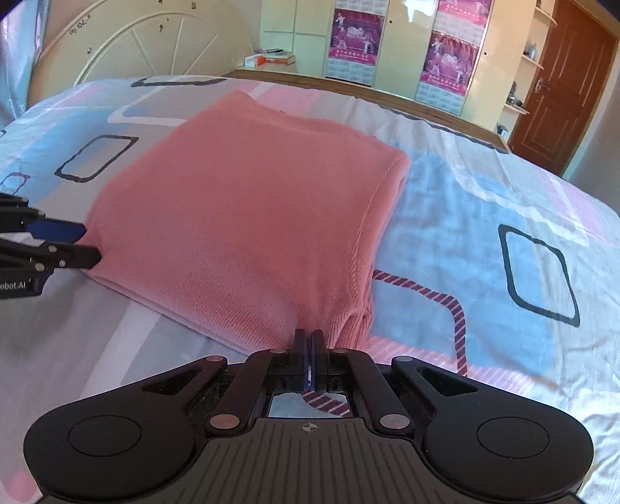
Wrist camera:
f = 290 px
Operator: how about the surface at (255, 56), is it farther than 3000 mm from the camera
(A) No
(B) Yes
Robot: (A) No
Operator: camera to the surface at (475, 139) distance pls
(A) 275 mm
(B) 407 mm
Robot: (B) 407 mm
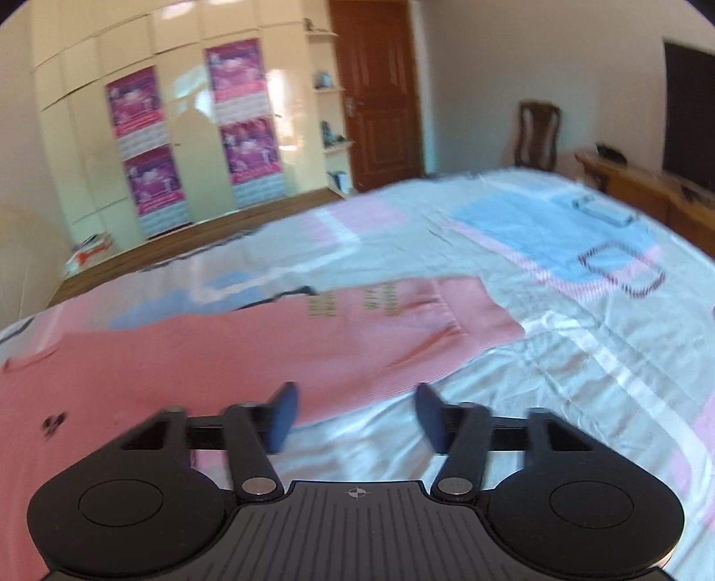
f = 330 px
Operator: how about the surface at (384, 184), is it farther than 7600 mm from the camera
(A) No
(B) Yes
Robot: (A) No
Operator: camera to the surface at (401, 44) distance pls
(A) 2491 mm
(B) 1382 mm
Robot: (A) 2491 mm
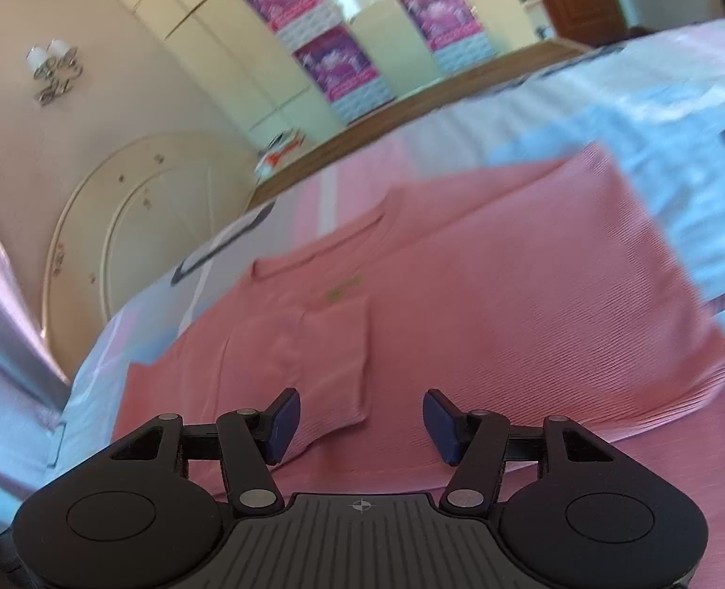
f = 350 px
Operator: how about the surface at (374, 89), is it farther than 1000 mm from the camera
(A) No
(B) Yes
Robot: (B) Yes
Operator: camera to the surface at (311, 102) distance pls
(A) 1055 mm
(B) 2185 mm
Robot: (B) 2185 mm
